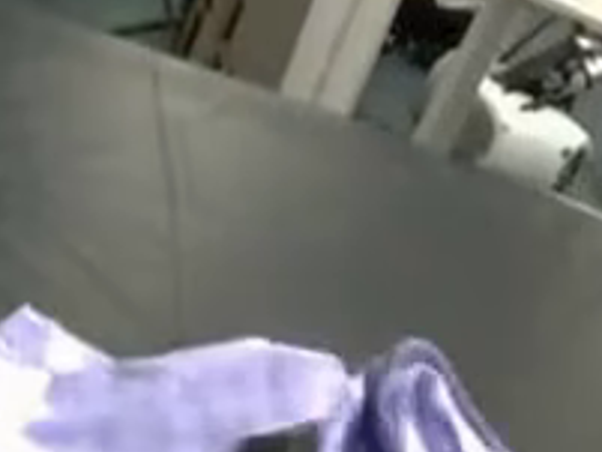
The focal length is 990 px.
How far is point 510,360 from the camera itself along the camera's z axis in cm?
44.2

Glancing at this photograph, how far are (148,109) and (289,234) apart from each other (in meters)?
0.108

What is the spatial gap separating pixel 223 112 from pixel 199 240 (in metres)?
0.135

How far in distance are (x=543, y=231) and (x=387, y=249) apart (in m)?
0.143

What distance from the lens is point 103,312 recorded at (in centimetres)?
36.1

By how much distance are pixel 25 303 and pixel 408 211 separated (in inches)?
9.39

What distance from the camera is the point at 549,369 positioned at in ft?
1.479

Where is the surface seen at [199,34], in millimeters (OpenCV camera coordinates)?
(-196, -383, 2010)

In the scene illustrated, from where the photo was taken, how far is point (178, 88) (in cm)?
54.7

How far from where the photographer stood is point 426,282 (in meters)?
0.473

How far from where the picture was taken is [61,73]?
19.84 inches

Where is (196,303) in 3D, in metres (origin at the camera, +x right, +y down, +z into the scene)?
(-0.039, 0.030, 0.388)

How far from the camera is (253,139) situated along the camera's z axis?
528mm

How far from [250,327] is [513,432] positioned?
11.5 cm

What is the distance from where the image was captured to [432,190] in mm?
566

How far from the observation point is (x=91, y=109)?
1.592ft

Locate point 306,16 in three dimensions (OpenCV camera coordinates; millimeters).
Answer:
(12, -289, 1369)
